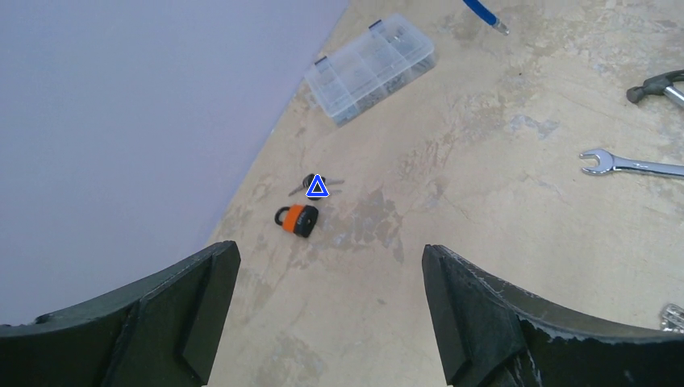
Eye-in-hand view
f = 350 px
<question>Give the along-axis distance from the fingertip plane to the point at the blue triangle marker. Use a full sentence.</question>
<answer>The remaining forward travel before the fingers are even with the point at the blue triangle marker is 290 mm.</answer>
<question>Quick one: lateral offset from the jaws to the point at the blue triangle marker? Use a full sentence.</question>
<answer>The horizontal offset in the image from the tool tip to the point at the blue triangle marker is 37 mm to the left.</answer>
